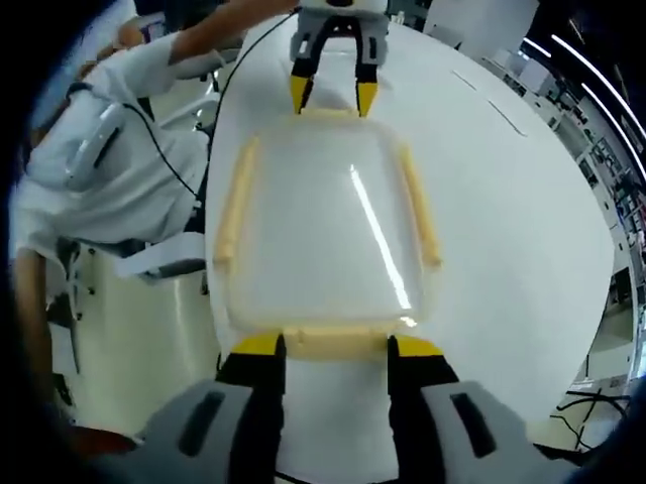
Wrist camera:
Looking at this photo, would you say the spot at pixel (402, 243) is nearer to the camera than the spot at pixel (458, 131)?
Yes

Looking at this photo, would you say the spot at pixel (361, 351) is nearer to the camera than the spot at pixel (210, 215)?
Yes

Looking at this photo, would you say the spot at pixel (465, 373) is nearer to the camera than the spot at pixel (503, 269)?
Yes

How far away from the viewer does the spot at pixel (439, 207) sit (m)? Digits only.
0.170

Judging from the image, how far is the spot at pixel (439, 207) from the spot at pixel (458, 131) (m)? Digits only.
0.164

